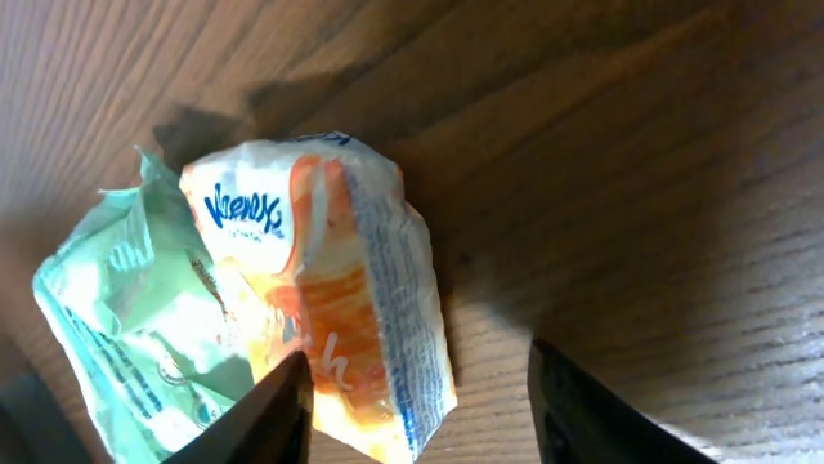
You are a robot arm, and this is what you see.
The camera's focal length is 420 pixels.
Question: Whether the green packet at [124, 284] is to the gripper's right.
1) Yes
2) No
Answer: 2) No

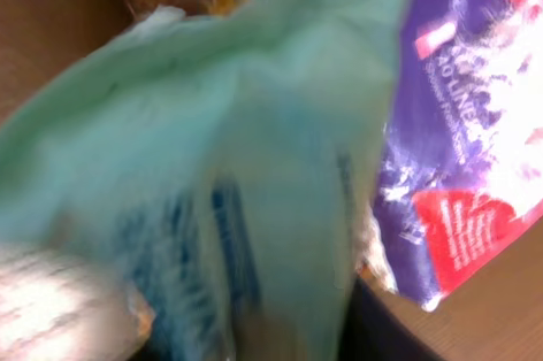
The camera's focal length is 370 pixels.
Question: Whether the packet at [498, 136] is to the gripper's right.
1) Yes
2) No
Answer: 1) Yes

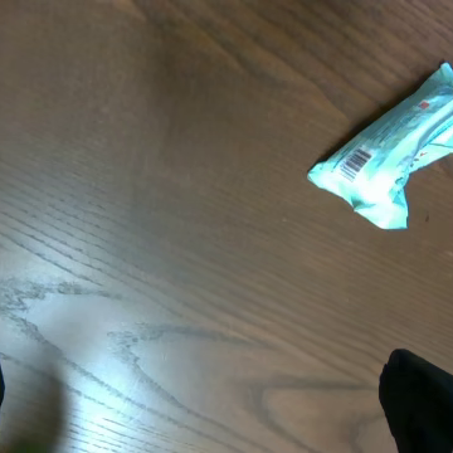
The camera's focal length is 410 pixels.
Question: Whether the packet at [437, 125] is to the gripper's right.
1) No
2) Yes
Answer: 2) Yes

